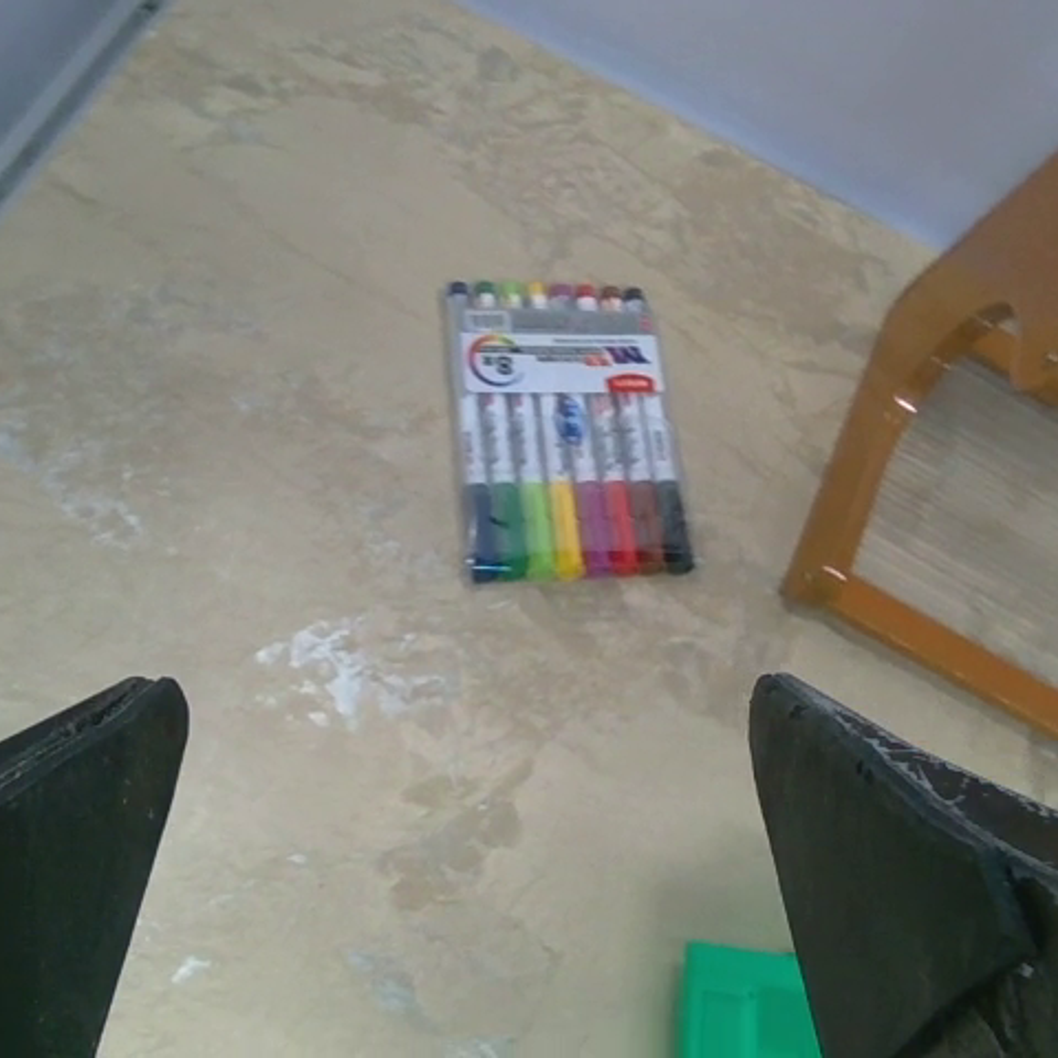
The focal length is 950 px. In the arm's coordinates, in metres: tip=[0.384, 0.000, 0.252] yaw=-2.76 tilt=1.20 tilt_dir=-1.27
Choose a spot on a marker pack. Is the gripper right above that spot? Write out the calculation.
Marker pack: pixel (554, 342)
Spot straight below the gripper: (358, 814)
Error right in the image ≈ 0.074 m
Error up in the image ≈ 0.205 m
Image right, in the arm's axes = (cos(yaw), sin(yaw)) = (cos(-2.76), sin(-2.76)) = (-0.928, -0.372)
Image up, in the arm's axes = (-sin(yaw), cos(yaw)) = (0.372, -0.928)
Move = error right * image right + error up * image up = 0.074 * (-0.928, -0.372) + 0.205 * (0.372, -0.928) = (0.008, -0.218) m
New position = tip + move = (0.384, 0.000) + (0.008, -0.218) = (0.392, -0.218) m
Distance to move = sqrt(0.008^2 + (-0.218)^2) = 0.218 m
Lined up (within 0.02 m)? 0.218 >= 0.02, so no
